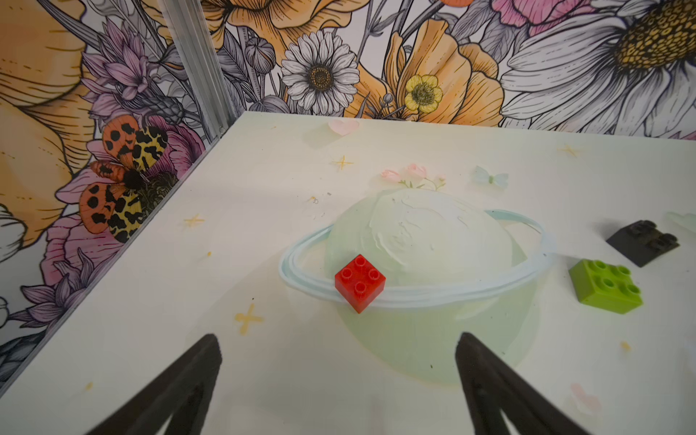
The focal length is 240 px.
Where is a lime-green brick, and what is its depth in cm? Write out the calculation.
Pixel: (603, 283)
Opposite edges: (601, 308), (611, 265)
Span in the image = sqrt((611 - 601)**2 + (308 - 265)**2) = 44 px
True span ~ 3.6 cm
Distance = focal length * true span / span in the image = 240 * 3.6 / 44 = 19.6 cm
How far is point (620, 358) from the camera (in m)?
0.18
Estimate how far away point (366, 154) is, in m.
0.35
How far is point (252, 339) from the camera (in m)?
0.19
